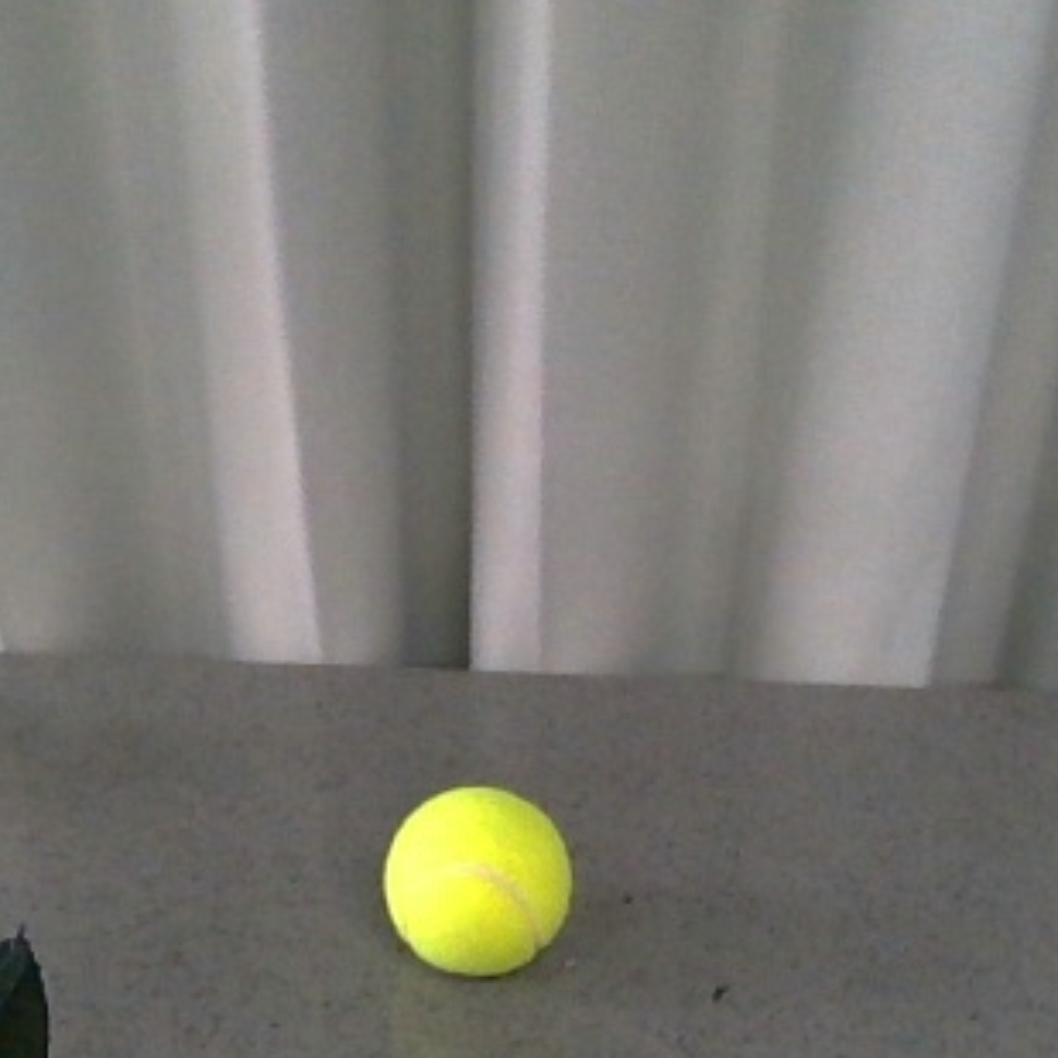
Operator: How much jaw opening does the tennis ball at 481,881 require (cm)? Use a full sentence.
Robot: The tennis ball at 481,881 is approximately 6.9cm in width.
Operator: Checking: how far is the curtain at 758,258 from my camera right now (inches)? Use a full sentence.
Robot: The distance between the lens and the curtain at 758,258 is 24.3in.
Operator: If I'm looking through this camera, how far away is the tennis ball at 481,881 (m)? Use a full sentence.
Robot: The camera sees the tennis ball at 481,881 at a depth of 0.470m.
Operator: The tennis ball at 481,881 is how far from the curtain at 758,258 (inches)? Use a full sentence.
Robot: The 3D distance between the curtain at 758,258 and the tennis ball at 481,881 comes to 12.8in.
